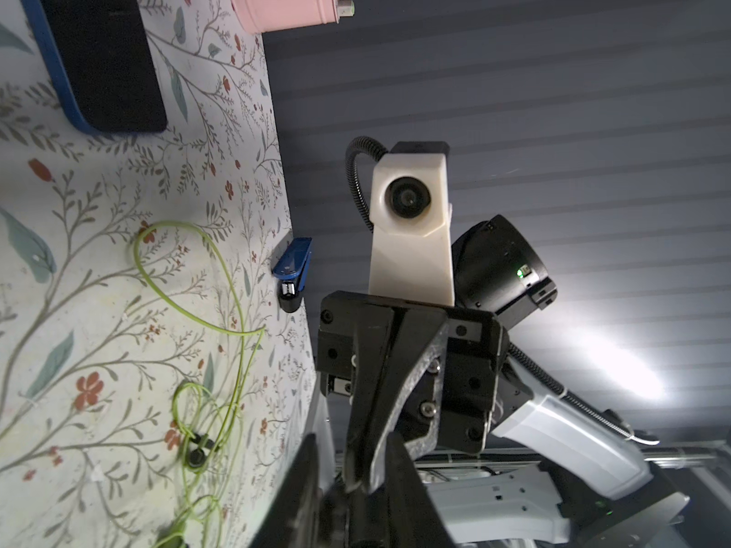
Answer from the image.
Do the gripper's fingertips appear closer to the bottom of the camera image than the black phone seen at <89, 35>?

Yes.

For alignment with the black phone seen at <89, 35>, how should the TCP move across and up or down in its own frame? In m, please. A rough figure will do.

The alignment correction needed for the black phone seen at <89, 35> in gripper coordinates is 0.13 metres to the left and 0.12 metres up.

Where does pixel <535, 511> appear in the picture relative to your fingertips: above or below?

Pixel <535, 511> appears below the fingertips in the picture.

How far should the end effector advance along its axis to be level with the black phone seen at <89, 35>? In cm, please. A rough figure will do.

Still 13 centimetres.

